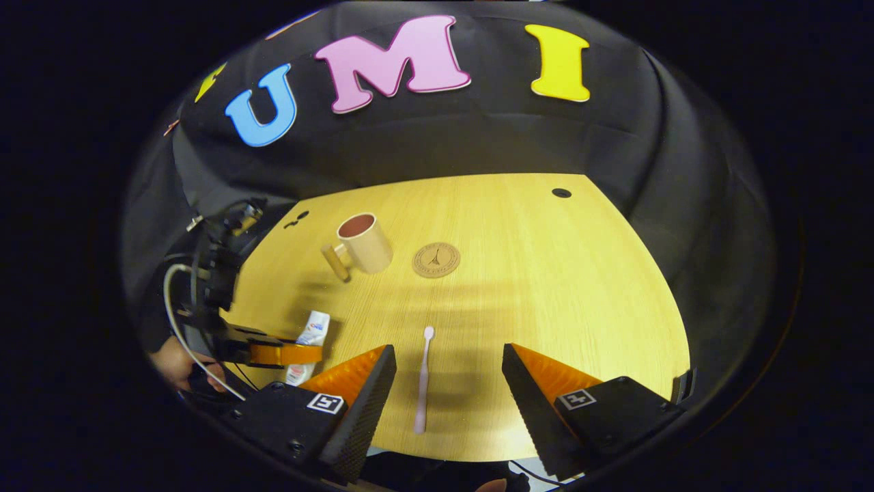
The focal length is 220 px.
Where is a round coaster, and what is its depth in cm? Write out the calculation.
Location: (438, 257)
Edge pixels: (413, 260), (459, 260)
Size in the image = 459 - 413 = 46 px
Real size ≈ 8.8 cm
Distance from the camera = focal length × real size / size in the image = 220 × 8.8 / 46 = 42.1 cm
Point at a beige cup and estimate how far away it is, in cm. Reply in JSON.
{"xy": [365, 258], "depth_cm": 38.3}
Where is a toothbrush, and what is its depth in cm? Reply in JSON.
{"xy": [429, 329], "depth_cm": 29.9}
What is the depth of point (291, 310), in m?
0.37
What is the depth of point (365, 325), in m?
0.32
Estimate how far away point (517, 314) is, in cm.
29.3
